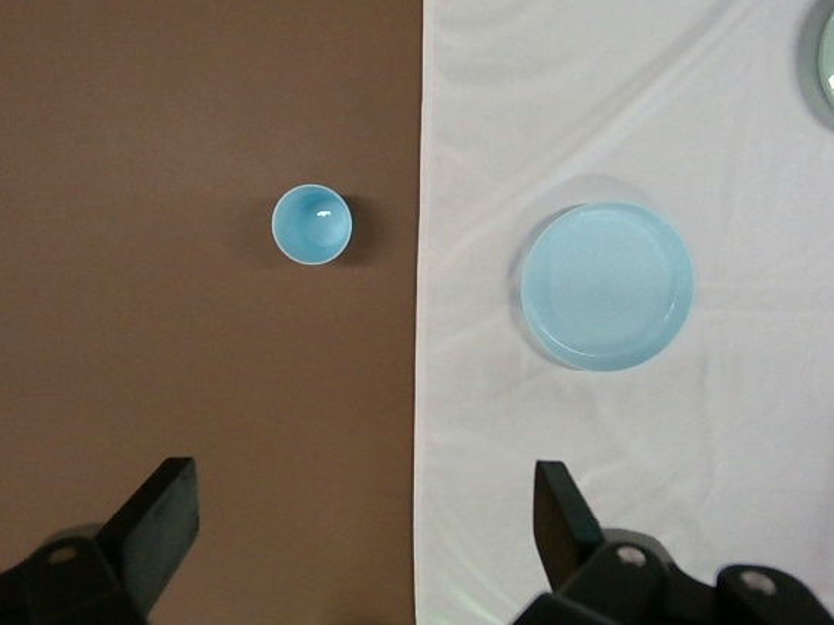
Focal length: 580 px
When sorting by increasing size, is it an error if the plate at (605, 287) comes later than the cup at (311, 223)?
No
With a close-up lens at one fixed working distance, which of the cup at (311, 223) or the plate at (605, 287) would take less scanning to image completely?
The cup
